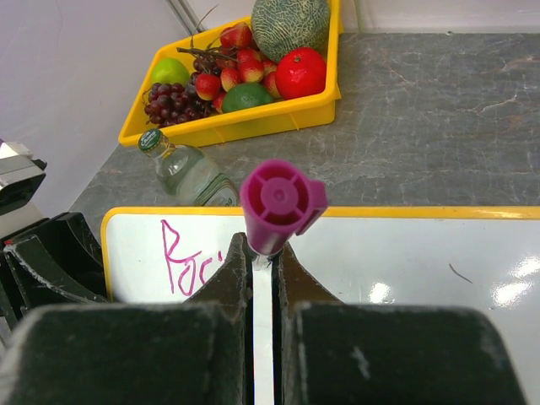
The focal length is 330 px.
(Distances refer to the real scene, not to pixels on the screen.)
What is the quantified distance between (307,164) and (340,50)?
223 mm

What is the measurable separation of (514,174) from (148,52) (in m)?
0.72

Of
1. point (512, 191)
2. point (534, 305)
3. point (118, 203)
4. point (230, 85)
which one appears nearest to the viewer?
point (534, 305)

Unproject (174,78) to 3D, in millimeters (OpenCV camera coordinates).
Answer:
(-170, -226, 593)

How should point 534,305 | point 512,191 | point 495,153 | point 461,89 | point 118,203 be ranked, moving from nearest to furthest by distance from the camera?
point 534,305, point 512,191, point 495,153, point 461,89, point 118,203

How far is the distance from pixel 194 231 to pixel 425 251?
0.15 meters

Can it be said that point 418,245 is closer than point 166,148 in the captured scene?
Yes

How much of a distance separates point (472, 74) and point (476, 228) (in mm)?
344

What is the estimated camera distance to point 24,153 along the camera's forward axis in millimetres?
270

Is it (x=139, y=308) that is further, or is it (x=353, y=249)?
(x=353, y=249)

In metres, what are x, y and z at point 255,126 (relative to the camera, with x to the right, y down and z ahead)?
(-0.019, -0.112, 0.480)

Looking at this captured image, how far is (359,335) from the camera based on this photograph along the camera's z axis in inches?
1.38

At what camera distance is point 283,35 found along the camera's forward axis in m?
0.46

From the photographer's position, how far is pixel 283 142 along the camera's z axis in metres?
0.48

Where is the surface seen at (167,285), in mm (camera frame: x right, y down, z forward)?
(-78, 64, 255)

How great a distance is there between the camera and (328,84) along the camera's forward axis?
1.356 ft

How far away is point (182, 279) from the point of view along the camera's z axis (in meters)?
0.25

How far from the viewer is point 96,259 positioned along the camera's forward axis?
0.29 m

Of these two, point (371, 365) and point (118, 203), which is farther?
point (118, 203)

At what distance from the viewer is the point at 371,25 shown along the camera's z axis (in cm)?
54.2

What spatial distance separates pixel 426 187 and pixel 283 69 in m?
0.25

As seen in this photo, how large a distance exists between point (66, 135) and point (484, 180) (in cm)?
70.5

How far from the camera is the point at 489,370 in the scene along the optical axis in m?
0.03
